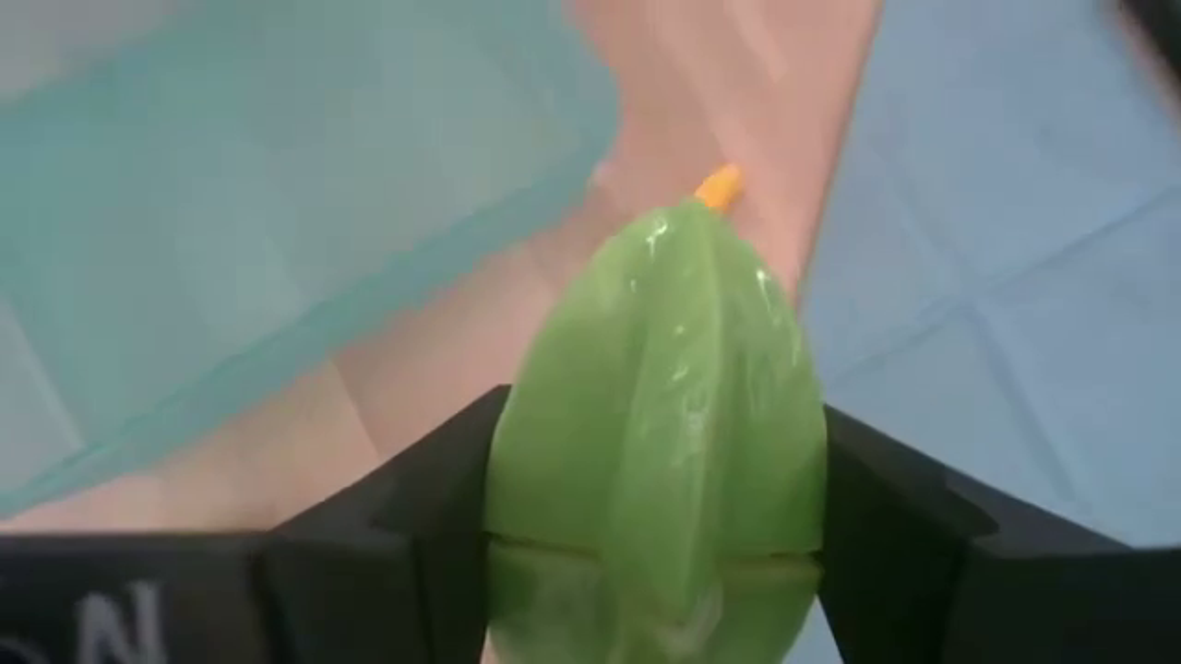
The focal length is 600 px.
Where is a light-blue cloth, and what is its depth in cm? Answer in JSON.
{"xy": [993, 292], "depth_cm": 25.6}
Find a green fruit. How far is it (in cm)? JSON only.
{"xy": [654, 517], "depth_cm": 8.2}
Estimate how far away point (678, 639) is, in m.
0.083
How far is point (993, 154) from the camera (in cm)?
26.8
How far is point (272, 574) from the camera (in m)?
0.037
